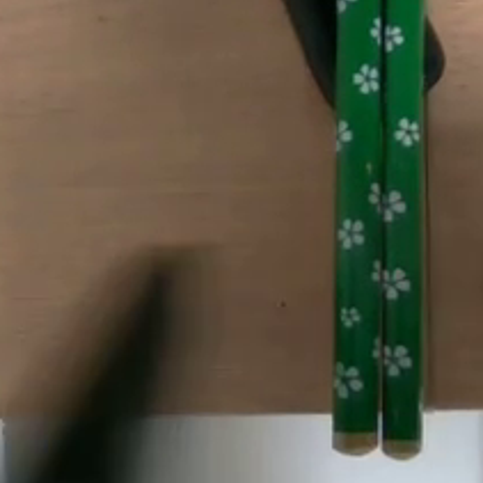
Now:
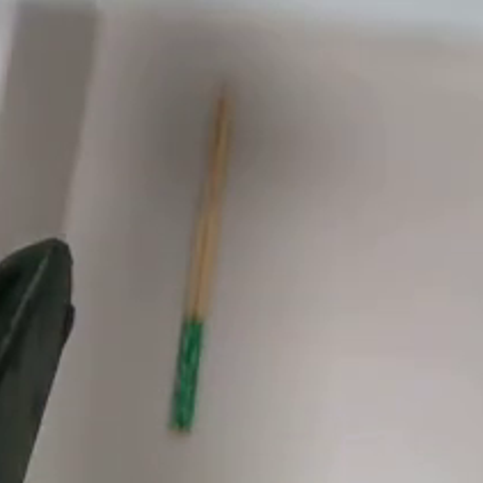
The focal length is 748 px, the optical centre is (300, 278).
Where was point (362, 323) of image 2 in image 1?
hidden
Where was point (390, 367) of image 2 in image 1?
hidden
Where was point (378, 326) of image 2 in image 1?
hidden
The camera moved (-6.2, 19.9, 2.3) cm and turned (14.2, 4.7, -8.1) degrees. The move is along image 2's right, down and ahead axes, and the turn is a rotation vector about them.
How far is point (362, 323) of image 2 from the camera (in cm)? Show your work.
In image 1: hidden, so can't triangulate
Depth by eye ≈ 51.7 cm
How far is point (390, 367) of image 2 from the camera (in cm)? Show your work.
In image 1: hidden, so can't triangulate
Depth by eye ≈ 51.4 cm
